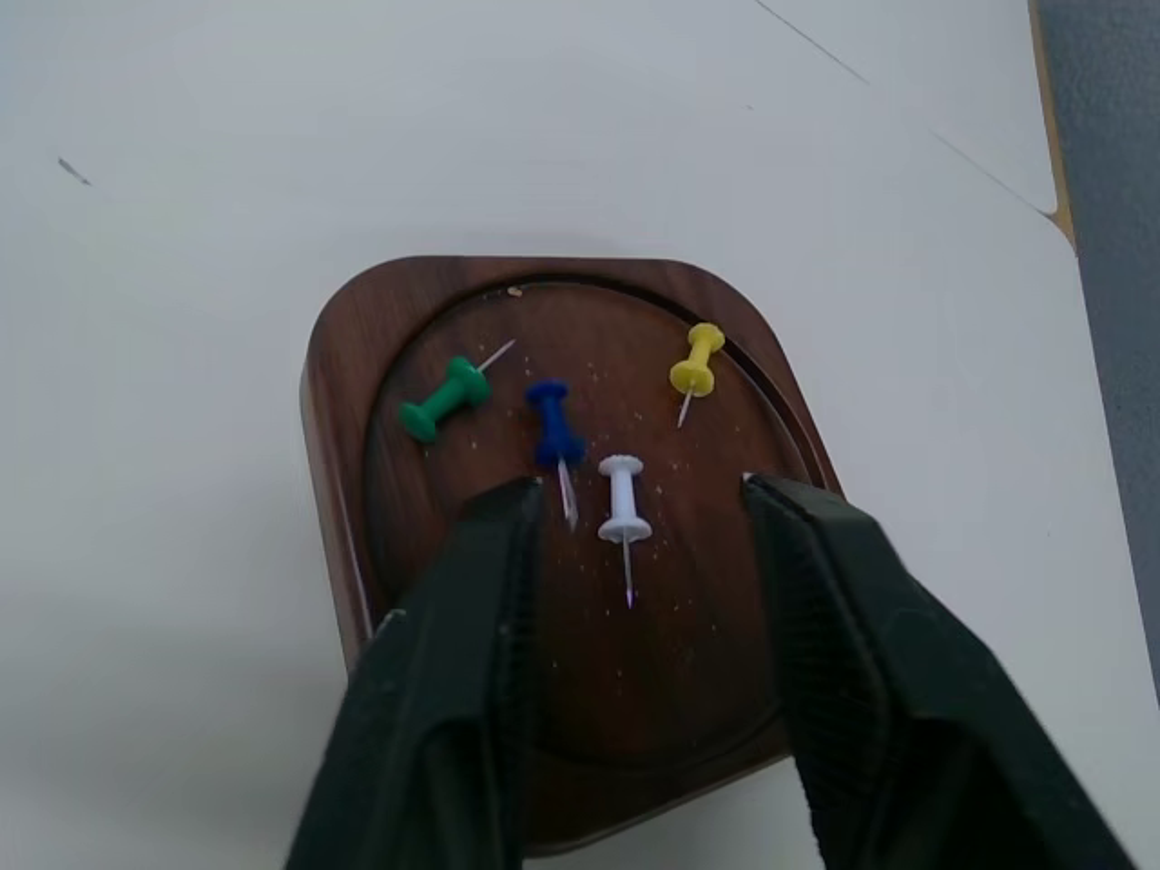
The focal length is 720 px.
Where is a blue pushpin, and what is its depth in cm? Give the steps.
Position in the image: (557, 448)
Opposite edges: (540, 381), (578, 516)
Size in the image = sqrt((578 - 540)^2 + (516 - 381)^2) = 140 px
Real size ≈ 2.6 cm
Distance = focal length * real size / size in the image = 720 * 2.6 / 140 = 13.4 cm
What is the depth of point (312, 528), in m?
0.118
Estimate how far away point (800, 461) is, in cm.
15.9
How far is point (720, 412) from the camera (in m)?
0.154
